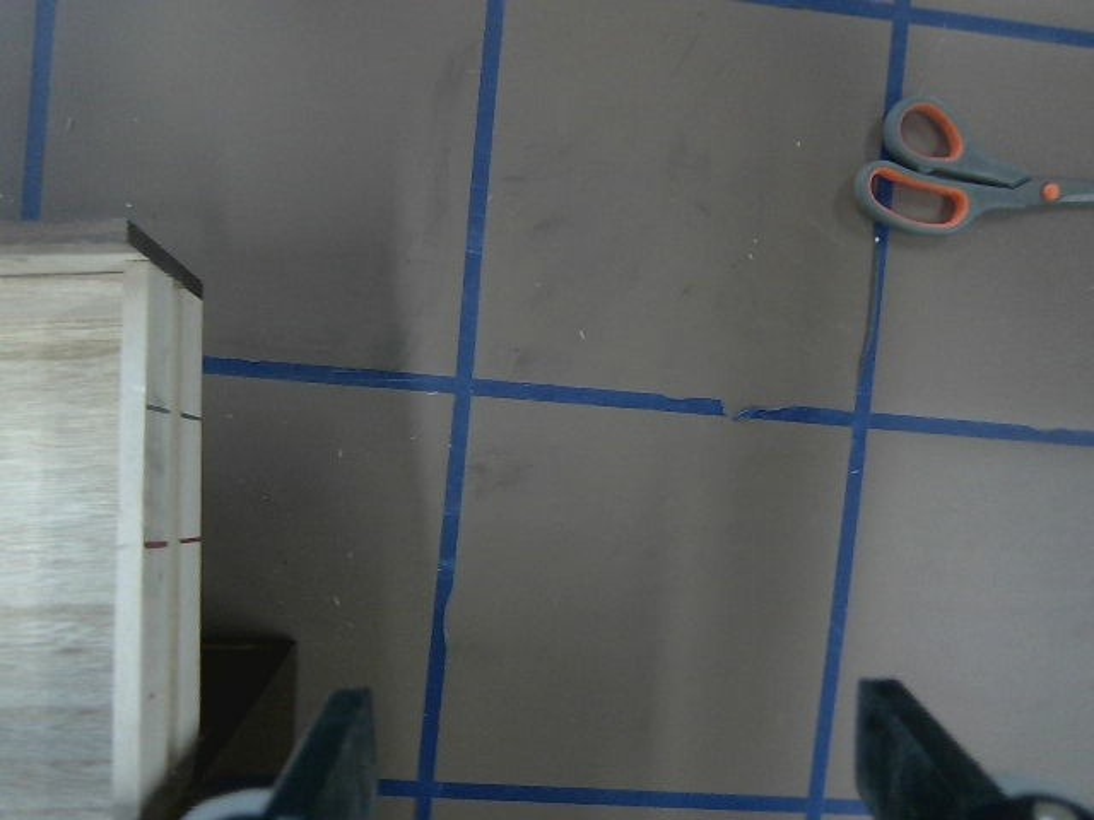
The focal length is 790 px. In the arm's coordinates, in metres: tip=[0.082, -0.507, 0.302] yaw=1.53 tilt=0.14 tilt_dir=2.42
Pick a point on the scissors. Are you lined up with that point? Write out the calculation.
Scissors: at (975, 183)
Going straight down, the gripper lands at: (530, 515)
Error right in the picture ~ 0.269 m
Error up in the picture ~ 0.191 m
Picture right, in the arm's axes = (cos(yaw), sin(yaw)) = (cos(1.53), sin(1.53)) = (0.041, 0.999)
Picture up, in the arm's axes = (-sin(yaw), cos(yaw)) = (-0.999, 0.041)
Move = error right * picture right + error up * picture up = 0.269 * (0.041, 0.999) + 0.191 * (-0.999, 0.041) = (-0.180, 0.277) m
New position = tip + move = (0.082, -0.507) + (-0.180, 0.277) = (-0.098, -0.230) m
Distance to move = sqrt((-0.180)**2 + 0.277**2) = 0.330 m
Lined up (within 0.02 m)? 0.330 >= 0.02, so no
